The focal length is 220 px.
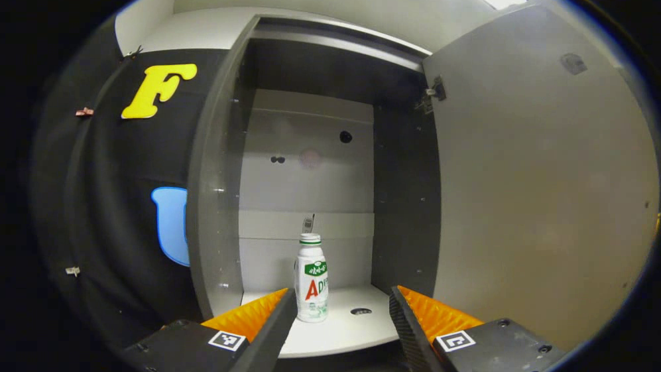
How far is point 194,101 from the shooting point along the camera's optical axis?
627 millimetres

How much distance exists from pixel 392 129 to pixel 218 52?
891mm

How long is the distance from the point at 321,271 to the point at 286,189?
0.802 ft

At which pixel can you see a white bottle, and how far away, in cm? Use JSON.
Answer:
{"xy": [311, 278], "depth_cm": 35.1}

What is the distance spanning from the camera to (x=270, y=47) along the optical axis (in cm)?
30.5

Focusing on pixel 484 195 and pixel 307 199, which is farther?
pixel 307 199

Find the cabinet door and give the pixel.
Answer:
[543, 180]

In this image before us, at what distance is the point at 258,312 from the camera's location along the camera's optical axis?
106 millimetres

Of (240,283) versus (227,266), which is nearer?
(227,266)

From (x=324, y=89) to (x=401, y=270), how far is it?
54.6cm

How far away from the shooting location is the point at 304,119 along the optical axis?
54.5cm

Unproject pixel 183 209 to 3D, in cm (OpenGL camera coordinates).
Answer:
(-47.9, -8.5, -56.9)

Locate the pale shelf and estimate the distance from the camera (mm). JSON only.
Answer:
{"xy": [331, 339], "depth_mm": 273}

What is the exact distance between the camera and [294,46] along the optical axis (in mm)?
307

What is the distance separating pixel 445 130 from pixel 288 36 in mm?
338

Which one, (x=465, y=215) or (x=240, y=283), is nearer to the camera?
(x=465, y=215)

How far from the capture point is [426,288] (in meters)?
0.32

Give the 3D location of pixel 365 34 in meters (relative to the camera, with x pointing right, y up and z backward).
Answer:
(0.064, 0.346, -0.320)

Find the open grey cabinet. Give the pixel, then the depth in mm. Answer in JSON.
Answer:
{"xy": [212, 180], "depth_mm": 243}

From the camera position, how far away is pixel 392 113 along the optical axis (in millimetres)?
489

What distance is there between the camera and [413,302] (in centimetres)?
11.3
